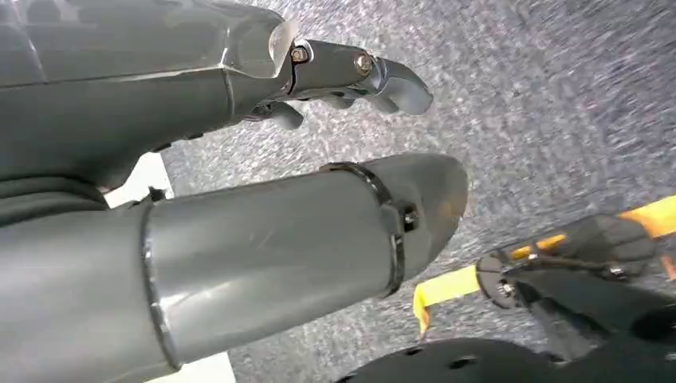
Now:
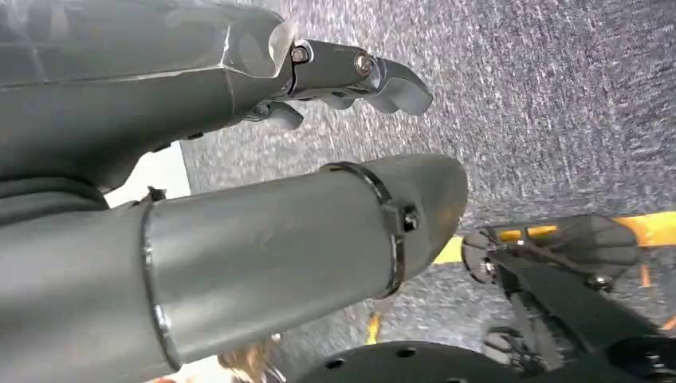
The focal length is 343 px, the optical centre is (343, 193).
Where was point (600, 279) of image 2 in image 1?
[615, 270]
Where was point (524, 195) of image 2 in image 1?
[524, 210]
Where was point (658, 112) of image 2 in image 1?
[625, 107]
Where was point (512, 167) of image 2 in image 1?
[505, 186]
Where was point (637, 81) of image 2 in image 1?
[597, 84]
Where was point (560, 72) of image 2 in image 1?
[525, 90]
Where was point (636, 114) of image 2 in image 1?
[606, 112]
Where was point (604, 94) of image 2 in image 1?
[570, 101]
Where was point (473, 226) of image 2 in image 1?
[482, 251]
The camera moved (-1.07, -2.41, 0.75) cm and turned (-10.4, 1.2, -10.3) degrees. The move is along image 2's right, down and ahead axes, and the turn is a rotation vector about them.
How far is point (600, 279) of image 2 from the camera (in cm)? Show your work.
In image 1: (615, 270)
Lens distortion: small
With the camera's turn undone = (615, 270) rotated by (10.4, -1.2, 10.3) degrees = (583, 250)
Parallax in y = 250 - 279 = -29 px
Pixels from centre = 250 - 193 = 57 px
Depth = (focal length * move down - pixels from centre * move ahead) / parallax = (343 * (-2.41) - 57 * 0.75) / (-29) = (-826.63 - 42.75) / (-29) = -869.38 / (-29) = 30.0 cm
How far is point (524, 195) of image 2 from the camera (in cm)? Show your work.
In image 1: (524, 210)
Lens distortion: small
With the camera's turn undone = (524, 210) rotated by (10.4, -1.2, 10.3) degrees = (514, 179)
Parallax in y = 179 - 195 = -16 px
Pixels from centre = 179 - 193 = -14 px
Depth = (focal length * move down - pixels from centre * move ahead) / parallax = (343 * (-2.41) - (-14) * 0.75) / (-16) = (-826.63 - (-10.5)) / (-16) = -816.13 / (-16) = 51.0 cm
